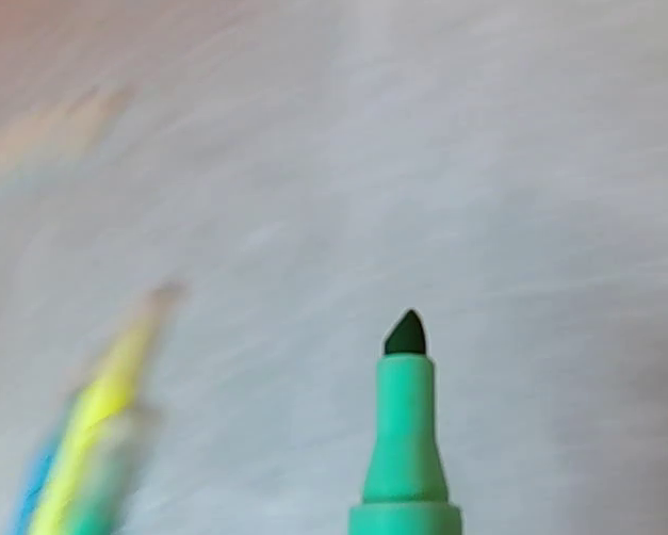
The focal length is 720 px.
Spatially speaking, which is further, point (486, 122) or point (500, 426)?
point (486, 122)

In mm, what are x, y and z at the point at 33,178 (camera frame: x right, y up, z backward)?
(-159, 51, -352)

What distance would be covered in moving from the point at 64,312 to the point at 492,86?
0.638 feet

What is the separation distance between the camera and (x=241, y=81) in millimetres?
304

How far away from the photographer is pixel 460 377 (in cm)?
19.9

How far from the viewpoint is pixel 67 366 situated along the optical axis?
10.84 inches

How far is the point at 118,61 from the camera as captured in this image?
0.364 m

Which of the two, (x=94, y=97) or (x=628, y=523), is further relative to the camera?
(x=94, y=97)

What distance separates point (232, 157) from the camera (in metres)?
0.282

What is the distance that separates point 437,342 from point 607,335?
0.050m

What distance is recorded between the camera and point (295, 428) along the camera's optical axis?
0.215 metres

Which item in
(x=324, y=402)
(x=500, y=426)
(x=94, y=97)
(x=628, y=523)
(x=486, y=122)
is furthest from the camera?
(x=94, y=97)

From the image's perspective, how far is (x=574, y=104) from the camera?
0.223 m

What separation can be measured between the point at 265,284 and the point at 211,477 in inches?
2.67

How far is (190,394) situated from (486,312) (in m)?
0.104

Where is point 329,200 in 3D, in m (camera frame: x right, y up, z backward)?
(-0.001, 0.023, -0.250)

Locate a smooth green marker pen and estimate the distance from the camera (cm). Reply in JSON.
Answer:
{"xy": [405, 514], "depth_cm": 7.8}

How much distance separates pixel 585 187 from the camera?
208 millimetres
